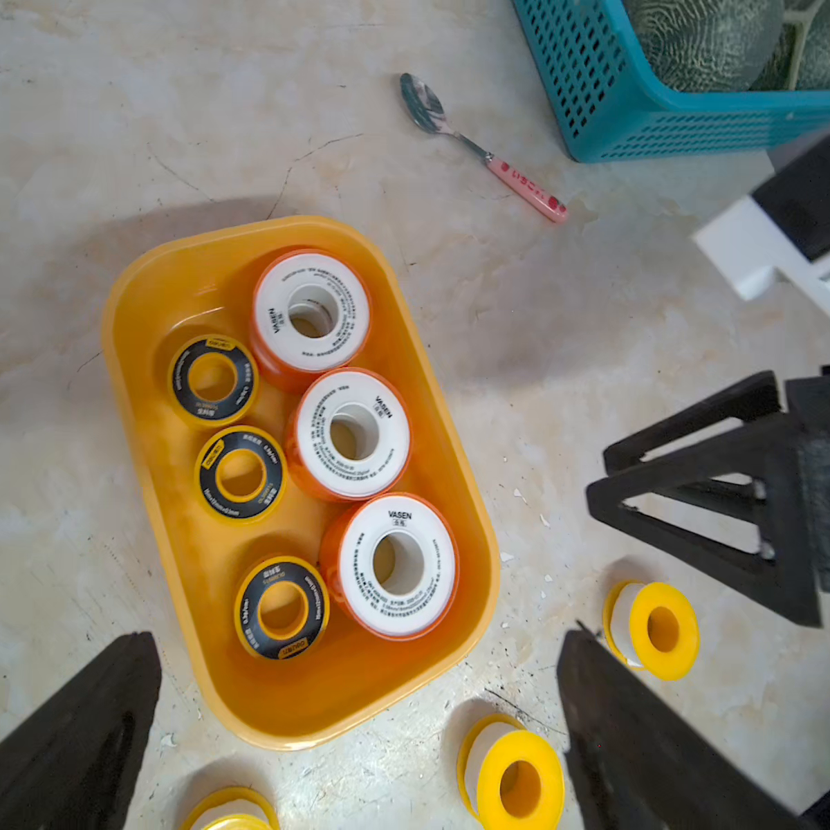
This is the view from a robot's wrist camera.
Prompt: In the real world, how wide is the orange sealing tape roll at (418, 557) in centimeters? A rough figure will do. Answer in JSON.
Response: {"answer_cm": 7}

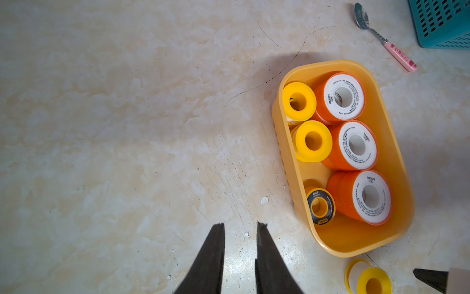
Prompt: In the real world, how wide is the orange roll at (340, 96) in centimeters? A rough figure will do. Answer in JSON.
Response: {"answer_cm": 7}

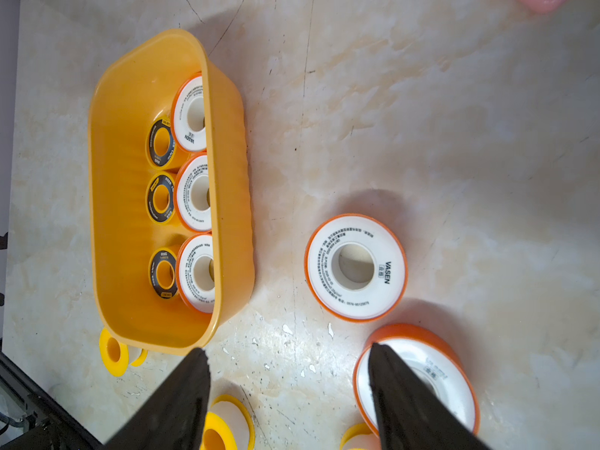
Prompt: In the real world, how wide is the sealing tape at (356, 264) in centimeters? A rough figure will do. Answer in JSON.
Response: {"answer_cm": 7}

